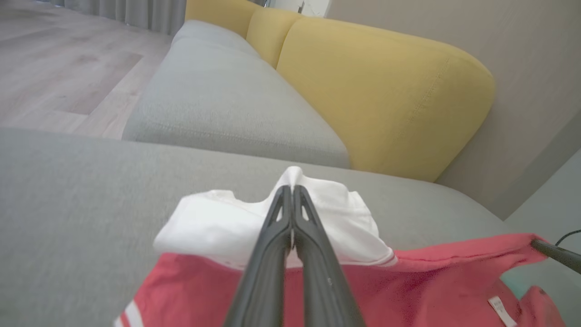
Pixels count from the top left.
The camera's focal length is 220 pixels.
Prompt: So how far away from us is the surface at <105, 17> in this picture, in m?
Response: It's roughly 2.571 m from the lens.

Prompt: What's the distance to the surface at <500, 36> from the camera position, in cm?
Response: 62.5 cm.

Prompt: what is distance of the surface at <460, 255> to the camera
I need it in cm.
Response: Estimated at 20.4 cm.

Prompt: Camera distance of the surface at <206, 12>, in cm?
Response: It's 221.8 cm away.

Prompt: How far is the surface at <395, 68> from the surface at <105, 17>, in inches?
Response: approx 142.7 in

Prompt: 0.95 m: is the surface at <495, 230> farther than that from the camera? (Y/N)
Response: N

